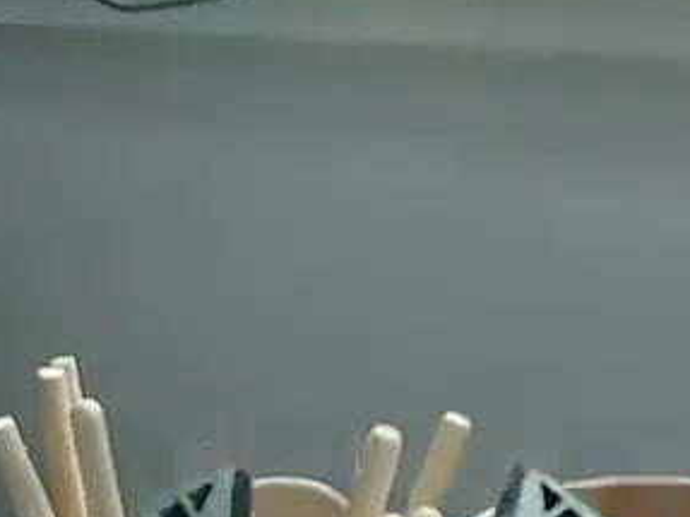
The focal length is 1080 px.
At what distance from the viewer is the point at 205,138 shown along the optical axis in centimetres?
42.6

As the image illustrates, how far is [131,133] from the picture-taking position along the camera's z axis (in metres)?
0.44

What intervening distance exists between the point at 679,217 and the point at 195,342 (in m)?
0.20

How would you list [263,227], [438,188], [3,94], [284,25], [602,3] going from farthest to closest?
[3,94]
[263,227]
[438,188]
[284,25]
[602,3]

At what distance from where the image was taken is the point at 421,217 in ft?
1.30

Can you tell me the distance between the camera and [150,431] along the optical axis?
472 mm

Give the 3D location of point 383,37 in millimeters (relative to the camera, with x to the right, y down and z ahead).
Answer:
(12, -71, 351)

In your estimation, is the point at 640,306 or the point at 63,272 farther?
the point at 63,272

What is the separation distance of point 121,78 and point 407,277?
141mm

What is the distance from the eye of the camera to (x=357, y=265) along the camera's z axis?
16.23 inches

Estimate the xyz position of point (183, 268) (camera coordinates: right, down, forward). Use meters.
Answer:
(-0.066, 0.004, 0.445)

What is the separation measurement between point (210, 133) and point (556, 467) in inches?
7.22

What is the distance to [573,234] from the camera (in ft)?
1.23

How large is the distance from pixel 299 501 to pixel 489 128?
18.0 centimetres

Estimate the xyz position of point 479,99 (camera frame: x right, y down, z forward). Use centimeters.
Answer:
(4.6, -5.5, 37.7)

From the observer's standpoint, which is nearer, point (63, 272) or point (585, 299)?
point (585, 299)

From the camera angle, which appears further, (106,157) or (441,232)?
(106,157)

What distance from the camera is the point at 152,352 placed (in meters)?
0.46

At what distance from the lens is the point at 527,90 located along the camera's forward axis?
0.37m

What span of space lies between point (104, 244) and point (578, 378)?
0.671ft

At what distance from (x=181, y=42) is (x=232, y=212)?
6.8 centimetres

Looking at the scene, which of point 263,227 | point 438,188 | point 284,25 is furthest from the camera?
point 263,227

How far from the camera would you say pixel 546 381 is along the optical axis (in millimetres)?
392
